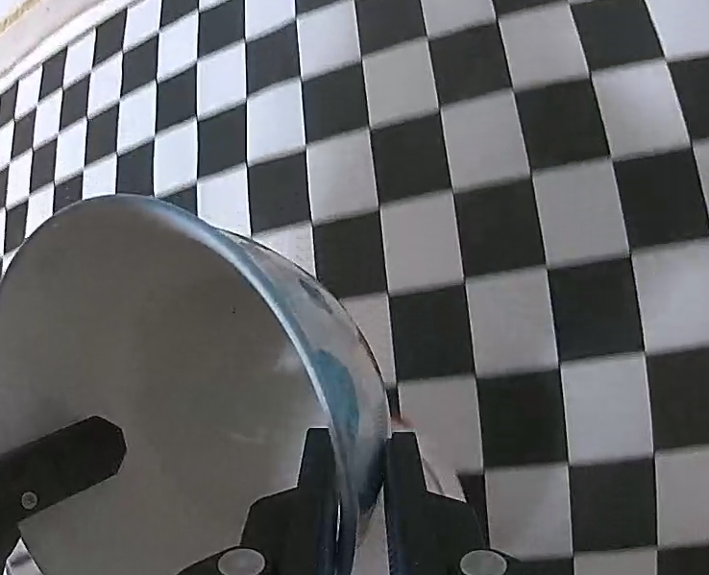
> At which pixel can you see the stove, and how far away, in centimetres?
Not visible
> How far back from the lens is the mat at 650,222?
24.0 centimetres
